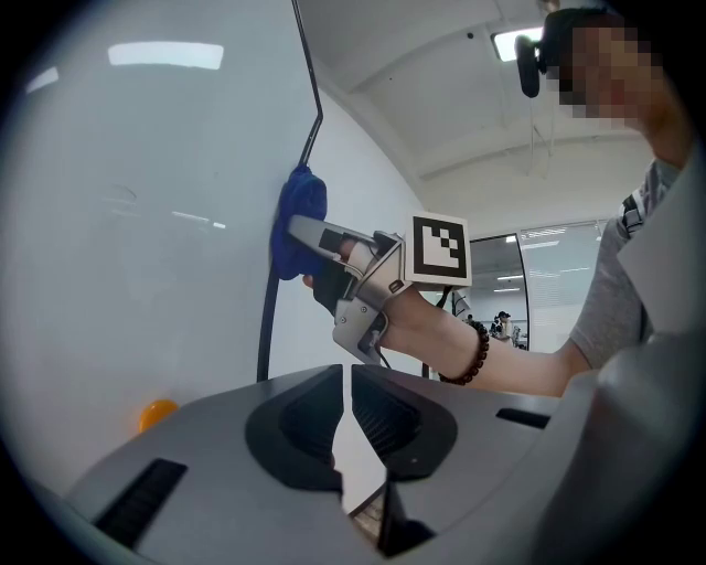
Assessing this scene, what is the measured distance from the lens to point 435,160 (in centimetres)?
182.1

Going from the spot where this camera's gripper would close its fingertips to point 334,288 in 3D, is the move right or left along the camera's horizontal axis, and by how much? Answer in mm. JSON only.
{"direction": "left", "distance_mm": 30}

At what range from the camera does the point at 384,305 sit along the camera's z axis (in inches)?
5.82

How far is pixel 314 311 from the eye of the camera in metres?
0.537

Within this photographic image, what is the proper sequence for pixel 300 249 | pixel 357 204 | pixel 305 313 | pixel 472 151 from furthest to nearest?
1. pixel 472 151
2. pixel 357 204
3. pixel 305 313
4. pixel 300 249

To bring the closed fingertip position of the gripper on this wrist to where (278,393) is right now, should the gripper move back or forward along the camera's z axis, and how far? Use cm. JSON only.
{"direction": "back", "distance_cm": 4.7}

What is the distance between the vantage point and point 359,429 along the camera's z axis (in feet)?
2.100

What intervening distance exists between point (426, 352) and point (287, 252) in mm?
183

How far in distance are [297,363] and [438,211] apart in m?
2.461

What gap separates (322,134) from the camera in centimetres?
61.4

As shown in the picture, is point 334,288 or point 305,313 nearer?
point 334,288

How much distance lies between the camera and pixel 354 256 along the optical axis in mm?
154

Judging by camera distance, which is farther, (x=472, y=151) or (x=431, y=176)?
(x=431, y=176)

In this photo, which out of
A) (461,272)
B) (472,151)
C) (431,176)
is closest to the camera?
(461,272)

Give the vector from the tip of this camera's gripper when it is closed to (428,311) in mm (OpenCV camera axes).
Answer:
(63, -25, 38)

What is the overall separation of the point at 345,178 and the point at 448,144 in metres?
1.896

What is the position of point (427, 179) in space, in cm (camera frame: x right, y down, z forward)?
(110.3, -153.8, 213.4)

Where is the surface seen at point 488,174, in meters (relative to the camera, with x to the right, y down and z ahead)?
(1.777, -1.419, 1.609)

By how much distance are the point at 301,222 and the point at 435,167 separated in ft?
8.603

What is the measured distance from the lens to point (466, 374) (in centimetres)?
14.0

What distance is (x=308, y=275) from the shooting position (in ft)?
0.671

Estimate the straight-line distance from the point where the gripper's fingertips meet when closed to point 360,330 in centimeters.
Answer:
4.2

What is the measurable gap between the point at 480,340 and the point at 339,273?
169mm

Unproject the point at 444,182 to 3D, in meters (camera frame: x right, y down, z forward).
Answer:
(1.291, -1.423, 1.997)

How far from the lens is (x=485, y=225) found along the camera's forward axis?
169.4 cm

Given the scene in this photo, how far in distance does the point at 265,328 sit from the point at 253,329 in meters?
0.019

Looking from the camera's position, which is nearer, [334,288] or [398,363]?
[334,288]
